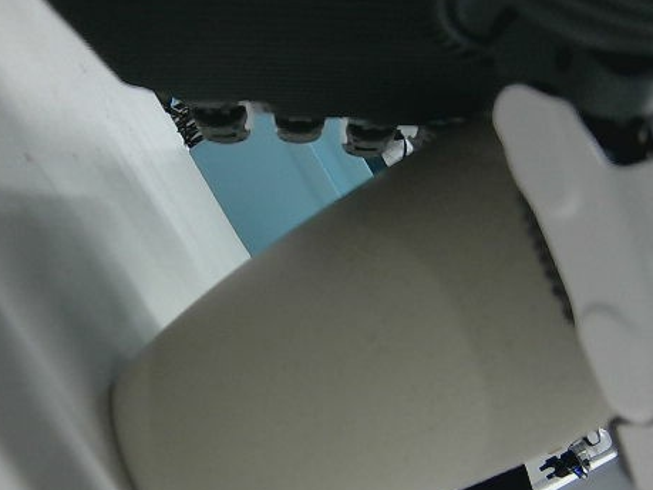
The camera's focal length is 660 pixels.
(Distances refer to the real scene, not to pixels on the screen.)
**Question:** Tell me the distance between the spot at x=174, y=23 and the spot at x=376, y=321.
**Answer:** 57 mm.

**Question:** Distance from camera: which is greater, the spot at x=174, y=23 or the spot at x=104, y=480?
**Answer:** The spot at x=104, y=480.

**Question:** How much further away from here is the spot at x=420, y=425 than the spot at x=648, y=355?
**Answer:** 32 mm.

